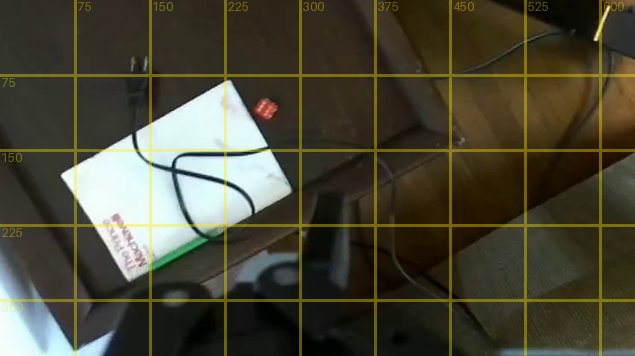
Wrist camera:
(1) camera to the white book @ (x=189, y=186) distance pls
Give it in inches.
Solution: The depth is 24.5 inches.
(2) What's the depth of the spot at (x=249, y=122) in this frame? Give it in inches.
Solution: Its depth is about 23.8 inches.
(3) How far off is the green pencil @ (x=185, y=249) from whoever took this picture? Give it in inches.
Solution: 24.9 inches or so.
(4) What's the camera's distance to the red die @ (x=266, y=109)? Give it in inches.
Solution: About 23.6 inches from the camera.
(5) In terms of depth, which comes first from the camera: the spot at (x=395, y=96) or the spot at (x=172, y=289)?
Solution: The spot at (x=172, y=289) sits closer.
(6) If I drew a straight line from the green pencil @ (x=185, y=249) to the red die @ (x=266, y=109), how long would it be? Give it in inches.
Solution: Estimated: 6.3 inches.
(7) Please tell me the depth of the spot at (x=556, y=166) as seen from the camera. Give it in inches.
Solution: Estimated at 47.3 inches.
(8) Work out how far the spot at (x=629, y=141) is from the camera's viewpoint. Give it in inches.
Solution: The camera is 46.2 inches from the spot at (x=629, y=141).
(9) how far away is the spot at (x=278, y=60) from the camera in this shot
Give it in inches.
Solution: It's roughly 23.5 inches from the lens.
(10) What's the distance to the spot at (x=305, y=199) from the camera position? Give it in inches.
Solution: Maybe 23.6 inches.
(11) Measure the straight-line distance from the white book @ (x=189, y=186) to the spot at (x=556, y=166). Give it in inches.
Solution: Around 32.8 inches.
